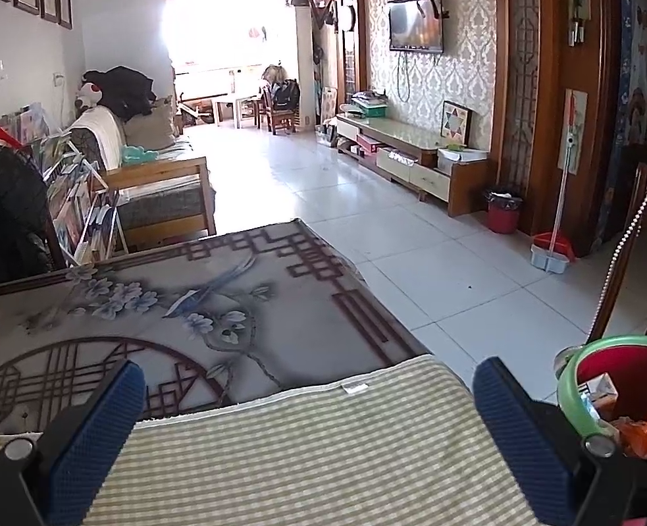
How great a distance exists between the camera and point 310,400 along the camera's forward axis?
1.381ft

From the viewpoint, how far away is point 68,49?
88.15 inches

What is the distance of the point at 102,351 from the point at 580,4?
98.70 inches

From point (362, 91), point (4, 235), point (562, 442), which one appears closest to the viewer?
point (562, 442)

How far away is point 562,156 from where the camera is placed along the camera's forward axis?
78.38 inches

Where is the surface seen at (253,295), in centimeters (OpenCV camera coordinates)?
(-10.4, 5.0, 60.2)

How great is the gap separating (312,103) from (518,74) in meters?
3.269

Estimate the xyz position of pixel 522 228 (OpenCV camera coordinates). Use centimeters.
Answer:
(129.3, -21.1, 239.7)

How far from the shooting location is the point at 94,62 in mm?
2829

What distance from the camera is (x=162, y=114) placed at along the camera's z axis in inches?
122.82

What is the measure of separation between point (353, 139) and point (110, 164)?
2330 mm

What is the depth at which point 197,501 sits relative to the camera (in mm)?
310

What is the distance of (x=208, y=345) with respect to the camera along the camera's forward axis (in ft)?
1.652

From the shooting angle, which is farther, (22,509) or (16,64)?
(16,64)

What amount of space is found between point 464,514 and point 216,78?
18.357ft

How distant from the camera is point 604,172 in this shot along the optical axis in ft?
6.171

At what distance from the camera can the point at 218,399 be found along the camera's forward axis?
0.425 metres

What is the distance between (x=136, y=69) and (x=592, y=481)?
388.7 cm

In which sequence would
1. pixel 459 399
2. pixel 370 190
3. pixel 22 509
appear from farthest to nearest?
1. pixel 370 190
2. pixel 459 399
3. pixel 22 509

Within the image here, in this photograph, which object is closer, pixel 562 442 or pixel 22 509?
pixel 22 509

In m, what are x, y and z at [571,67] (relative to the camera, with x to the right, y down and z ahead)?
(1.407, -1.075, 1.766)

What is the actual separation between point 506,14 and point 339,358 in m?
2.504

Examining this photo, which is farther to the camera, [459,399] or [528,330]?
[528,330]
